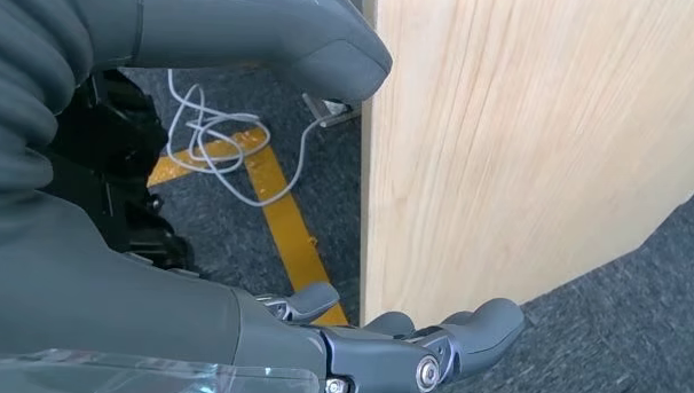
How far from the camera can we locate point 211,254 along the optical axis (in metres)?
0.911

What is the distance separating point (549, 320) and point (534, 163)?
52.2cm

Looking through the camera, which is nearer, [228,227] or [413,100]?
[413,100]

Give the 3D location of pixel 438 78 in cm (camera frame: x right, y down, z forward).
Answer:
(5.5, -7.1, 29.3)

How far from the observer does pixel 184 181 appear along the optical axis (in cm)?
98.4

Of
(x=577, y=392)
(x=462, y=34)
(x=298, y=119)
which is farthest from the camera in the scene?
(x=298, y=119)

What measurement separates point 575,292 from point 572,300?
19mm

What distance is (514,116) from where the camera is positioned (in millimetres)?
363

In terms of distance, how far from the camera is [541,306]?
87.0cm

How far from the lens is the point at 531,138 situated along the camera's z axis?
0.403m

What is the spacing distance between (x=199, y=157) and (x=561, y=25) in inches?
32.36

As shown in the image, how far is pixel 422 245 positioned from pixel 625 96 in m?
0.231

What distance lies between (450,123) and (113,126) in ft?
1.087

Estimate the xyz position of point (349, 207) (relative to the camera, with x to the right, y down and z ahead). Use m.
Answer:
(0.008, 0.022, 0.970)

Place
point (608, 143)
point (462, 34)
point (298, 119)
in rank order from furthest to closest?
1. point (298, 119)
2. point (608, 143)
3. point (462, 34)

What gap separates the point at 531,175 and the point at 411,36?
0.255 m

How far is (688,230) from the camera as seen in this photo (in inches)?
38.03

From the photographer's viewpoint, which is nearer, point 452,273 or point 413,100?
point 413,100

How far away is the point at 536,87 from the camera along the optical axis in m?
0.346

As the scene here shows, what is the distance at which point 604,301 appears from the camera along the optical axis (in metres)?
0.876

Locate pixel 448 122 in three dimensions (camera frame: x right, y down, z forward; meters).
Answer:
(0.070, -0.051, 0.334)

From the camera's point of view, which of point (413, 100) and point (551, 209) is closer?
point (413, 100)

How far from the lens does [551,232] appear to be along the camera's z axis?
0.618 meters
